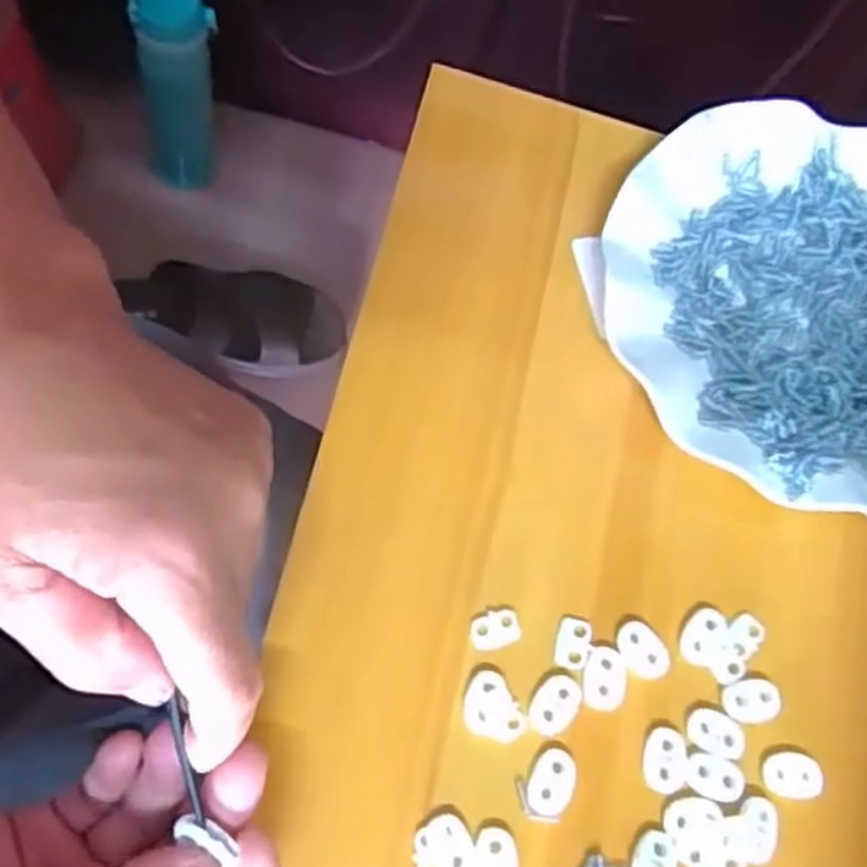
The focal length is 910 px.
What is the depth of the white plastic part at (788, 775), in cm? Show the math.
Edges: (761, 774), (823, 774)
Real span ≈ 2.3 cm
Span in the image = 823 − 761 = 62 px
Distance = focal length × real span ÷ span in the image = 910 × 2.3 ÷ 62 = 33.8 cm
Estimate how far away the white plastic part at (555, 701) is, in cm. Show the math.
Edges: (572, 678), (535, 731)
Real span ≈ 2.4 cm
Span in the image = √((572 − 535)² + (731 − 678)²) = 65 px
Distance = focal length × real span ÷ span in the image = 910 × 2.4 ÷ 65 = 33.6 cm
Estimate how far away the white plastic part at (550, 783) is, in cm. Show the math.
Edges: (562, 748), (539, 818)
Real span ≈ 2.7 cm
Span in the image = √((562 − 539)² + (818 − 748)²) = 74 px
Distance = focal length × real span ÷ span in the image = 910 × 2.7 ÷ 74 = 33.2 cm
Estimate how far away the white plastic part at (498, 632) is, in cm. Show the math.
Edges: (468, 631), (522, 631)
Real span ≈ 2.0 cm
Span in the image = 522 − 468 = 54 px
Distance = focal length × real span ÷ span in the image = 910 × 2.0 ÷ 54 = 33.7 cm
